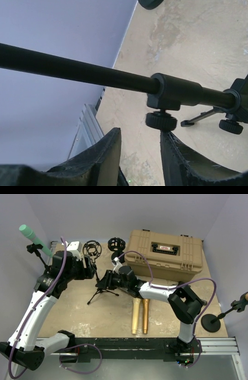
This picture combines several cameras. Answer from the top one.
How much reach is still needed along the approach axis to get level with the tripod stand located at <182, 92> in mm? A rough figure will do. Format: JSON -> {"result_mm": 18}
What is the separation between the fingertips and the clamp knob located at <160, 120> in mm? A rough figure will do. Format: JSON -> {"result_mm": 28}
State whether the tripod stand located at <182, 92> appears left or right of the gripper. Format: JSON -> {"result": "right"}
